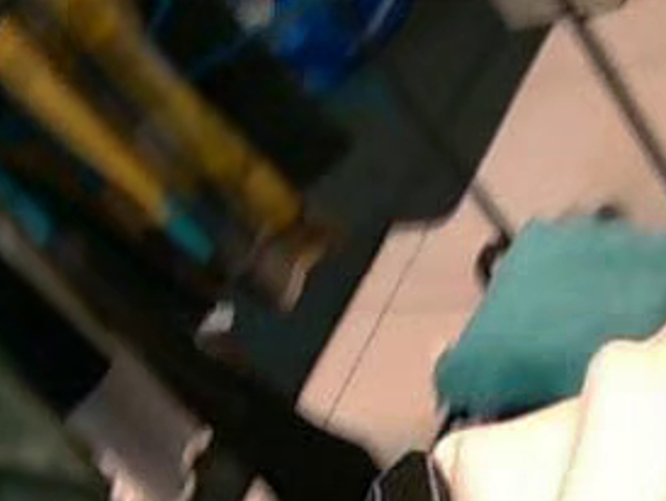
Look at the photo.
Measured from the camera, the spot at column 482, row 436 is 10 cm away.
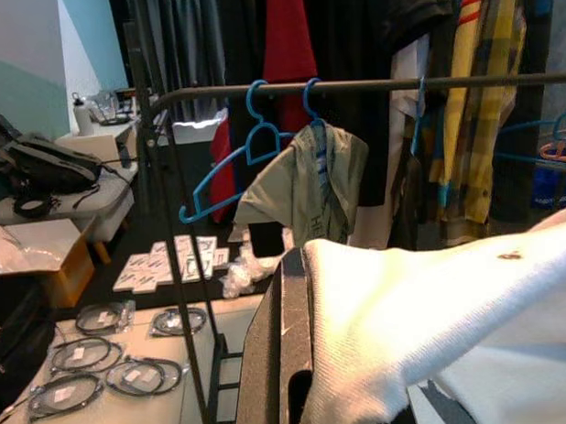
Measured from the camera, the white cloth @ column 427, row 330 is 6 cm away.
